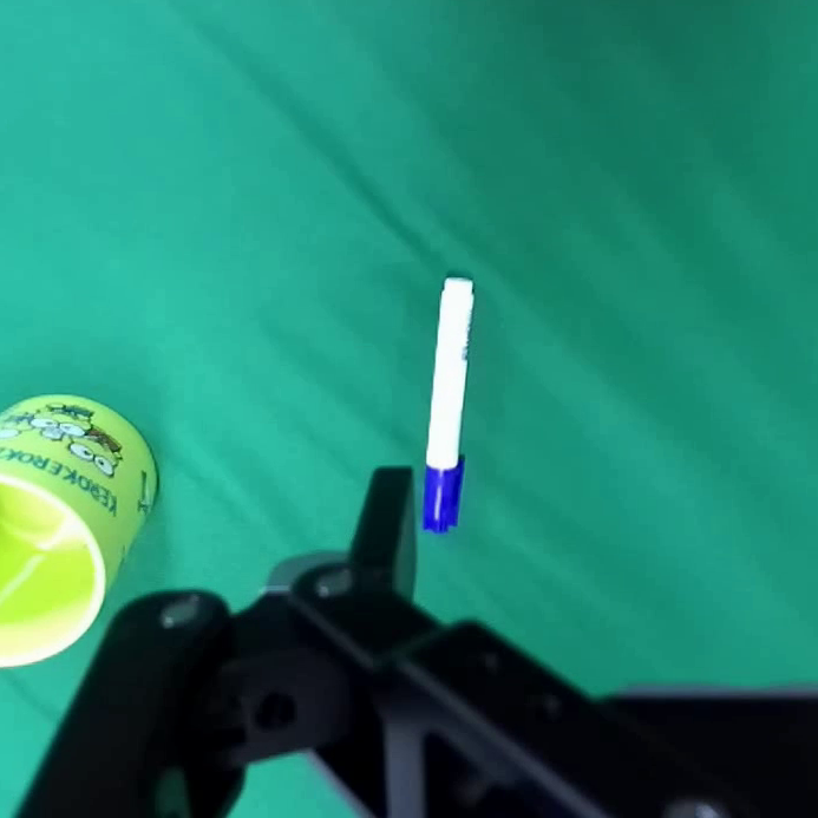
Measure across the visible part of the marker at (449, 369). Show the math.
Actual size ≈ 13.1 cm
Edge pixels: (440, 532), (455, 278)
Size in pixels = √((455 - 440)² + (532 - 278)²) = 254 px
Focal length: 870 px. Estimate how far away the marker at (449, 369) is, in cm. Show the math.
Distance = focal length × actual size / size in pixels = 870 × 13.1 / 254 = 44.9 cm
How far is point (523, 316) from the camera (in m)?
0.429
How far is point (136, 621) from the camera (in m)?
0.105
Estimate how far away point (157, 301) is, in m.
0.402
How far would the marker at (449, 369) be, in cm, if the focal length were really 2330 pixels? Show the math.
Distance = focal length × actual size / size in pixels = 2330 × 13.1 / 254 = 120.2 cm
